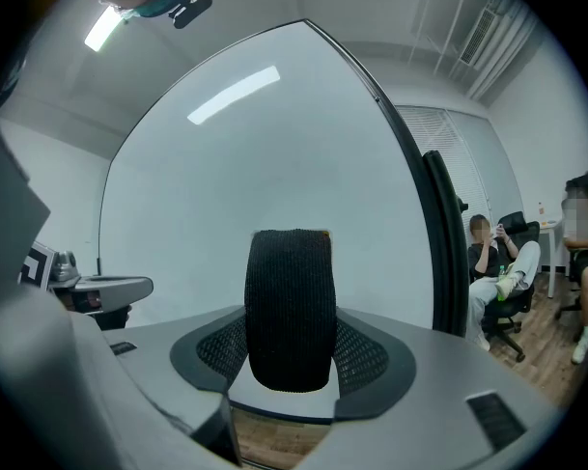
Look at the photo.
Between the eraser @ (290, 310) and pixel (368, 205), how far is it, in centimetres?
~11 cm
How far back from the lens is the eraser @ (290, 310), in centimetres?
~9 cm
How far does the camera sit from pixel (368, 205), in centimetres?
~13 cm
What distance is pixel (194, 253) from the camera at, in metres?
~0.18 m
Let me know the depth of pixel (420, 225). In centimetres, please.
~11 cm
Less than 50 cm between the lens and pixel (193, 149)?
yes
